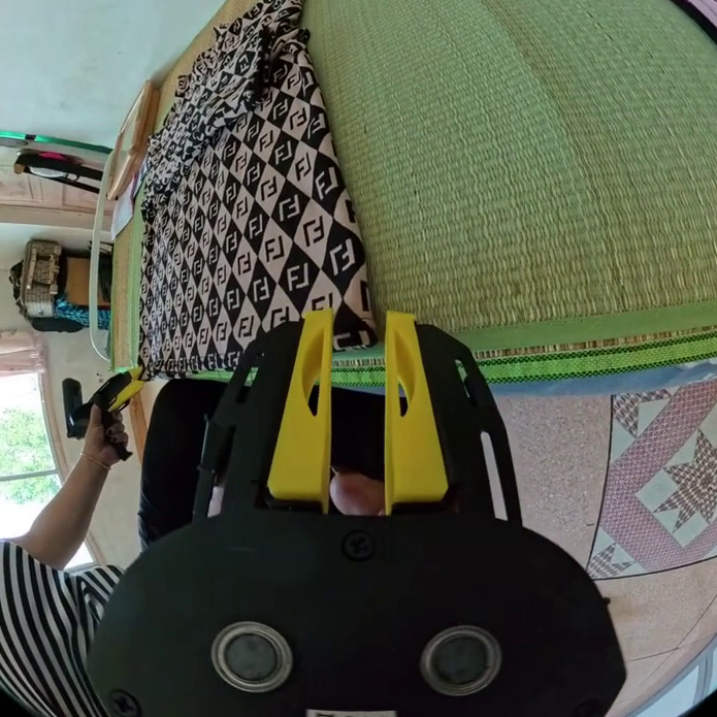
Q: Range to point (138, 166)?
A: 75.1 cm
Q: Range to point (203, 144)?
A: 36.8 cm
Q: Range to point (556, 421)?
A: 72.3 cm
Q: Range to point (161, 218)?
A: 48.4 cm
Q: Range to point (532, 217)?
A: 15.0 cm
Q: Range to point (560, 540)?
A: 73.6 cm
